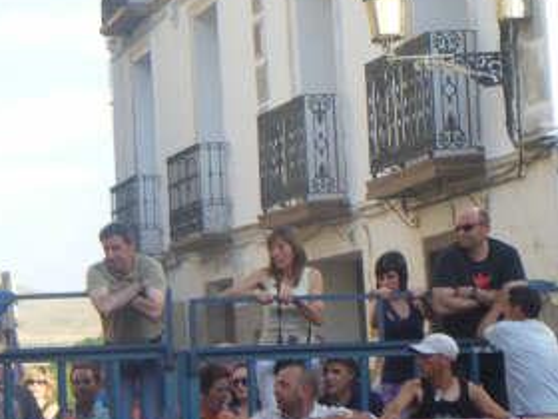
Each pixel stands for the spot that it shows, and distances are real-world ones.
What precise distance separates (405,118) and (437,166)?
0.79 m

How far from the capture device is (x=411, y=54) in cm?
1430

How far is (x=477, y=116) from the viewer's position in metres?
14.0

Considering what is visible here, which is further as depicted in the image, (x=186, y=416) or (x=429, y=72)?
(x=429, y=72)

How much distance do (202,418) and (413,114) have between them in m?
5.88

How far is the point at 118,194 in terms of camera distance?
2414 centimetres

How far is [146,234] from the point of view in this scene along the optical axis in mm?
22896

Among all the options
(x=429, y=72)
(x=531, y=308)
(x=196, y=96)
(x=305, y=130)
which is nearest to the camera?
(x=531, y=308)

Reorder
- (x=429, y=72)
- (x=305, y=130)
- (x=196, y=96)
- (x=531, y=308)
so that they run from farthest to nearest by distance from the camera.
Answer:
(x=196, y=96)
(x=305, y=130)
(x=429, y=72)
(x=531, y=308)

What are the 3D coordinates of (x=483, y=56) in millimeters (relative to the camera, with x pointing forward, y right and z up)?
(13461, 1368, 1021)

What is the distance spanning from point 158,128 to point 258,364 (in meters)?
13.8

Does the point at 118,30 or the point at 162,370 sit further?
the point at 118,30

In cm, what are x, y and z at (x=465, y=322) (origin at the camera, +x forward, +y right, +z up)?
(907, 84, -51)

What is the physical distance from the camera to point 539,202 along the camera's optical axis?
12.9 m

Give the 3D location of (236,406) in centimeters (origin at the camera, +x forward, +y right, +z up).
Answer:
(916, -20, -90)

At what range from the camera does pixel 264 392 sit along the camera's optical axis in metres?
9.29

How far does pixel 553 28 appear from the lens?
1267 centimetres

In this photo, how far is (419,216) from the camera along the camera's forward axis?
15.4 meters

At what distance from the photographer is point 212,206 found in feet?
66.9

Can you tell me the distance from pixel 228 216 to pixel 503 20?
777 centimetres

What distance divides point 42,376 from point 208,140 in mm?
8321

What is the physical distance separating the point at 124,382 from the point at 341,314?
8.65 metres

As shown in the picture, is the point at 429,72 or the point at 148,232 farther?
the point at 148,232
